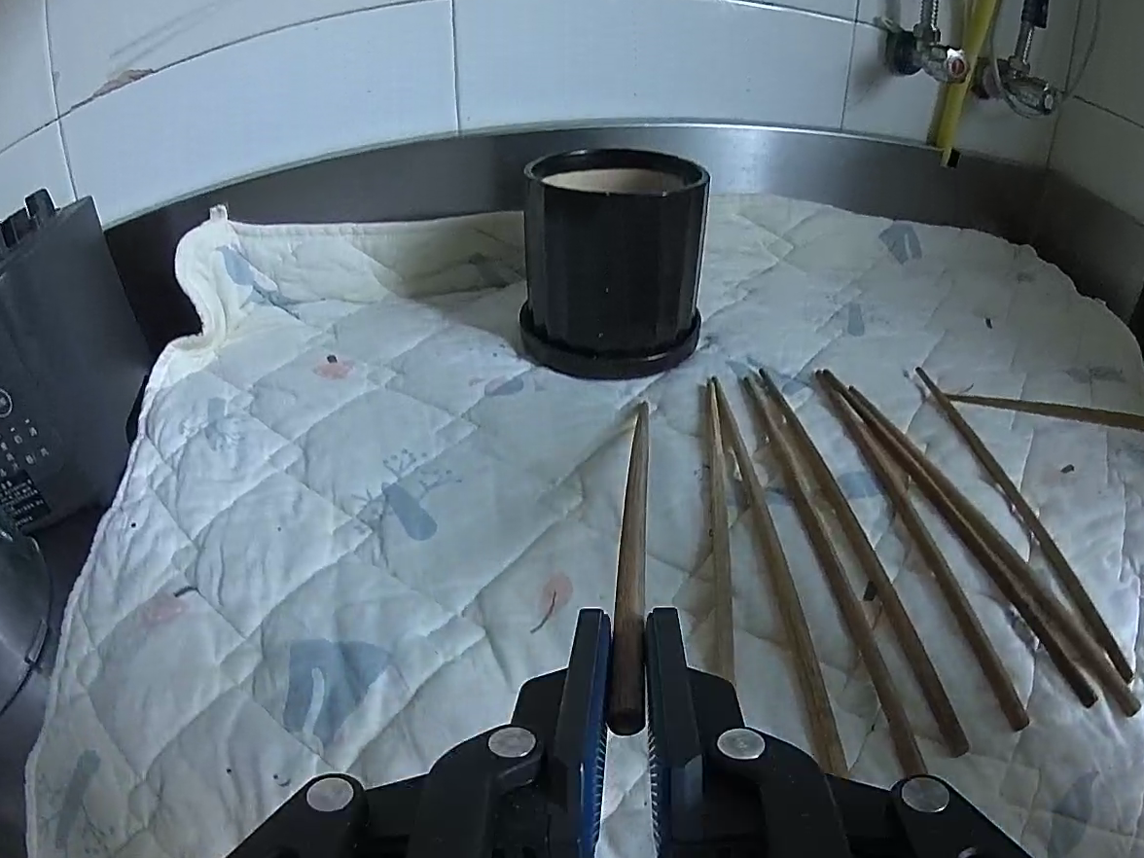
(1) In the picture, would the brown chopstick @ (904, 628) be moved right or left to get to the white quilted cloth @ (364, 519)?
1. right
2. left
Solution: 2.
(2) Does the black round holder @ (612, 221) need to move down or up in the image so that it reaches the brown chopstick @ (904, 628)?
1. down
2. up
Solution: 1.
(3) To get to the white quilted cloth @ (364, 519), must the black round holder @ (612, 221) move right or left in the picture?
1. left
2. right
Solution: 1.
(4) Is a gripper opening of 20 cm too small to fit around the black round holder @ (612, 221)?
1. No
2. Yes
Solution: 1.
